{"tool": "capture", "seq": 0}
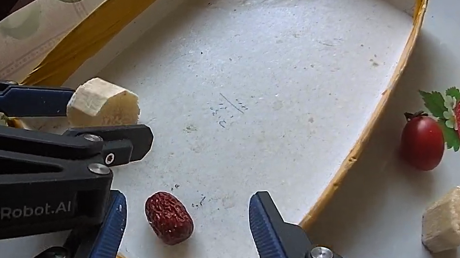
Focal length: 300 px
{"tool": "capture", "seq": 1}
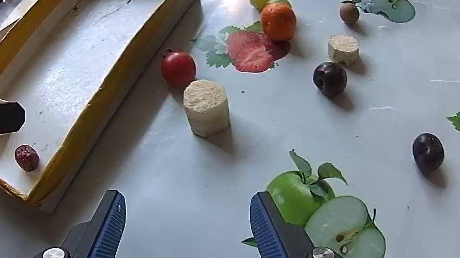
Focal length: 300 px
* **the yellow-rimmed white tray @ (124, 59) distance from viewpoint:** 24.7 centimeters
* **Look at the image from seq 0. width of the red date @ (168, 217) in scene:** 2.0 centimeters
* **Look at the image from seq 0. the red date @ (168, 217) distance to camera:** 14.5 centimeters
